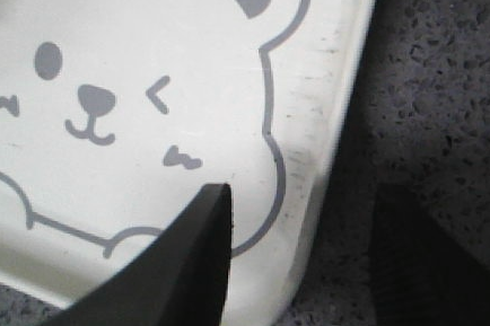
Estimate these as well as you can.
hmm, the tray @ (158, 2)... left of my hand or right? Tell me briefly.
Left, judging by the image.

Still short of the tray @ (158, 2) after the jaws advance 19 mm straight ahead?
yes

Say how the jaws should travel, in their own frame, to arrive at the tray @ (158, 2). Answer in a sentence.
You'd move 39 mm to the left, 38 mm up and 45 mm forward.

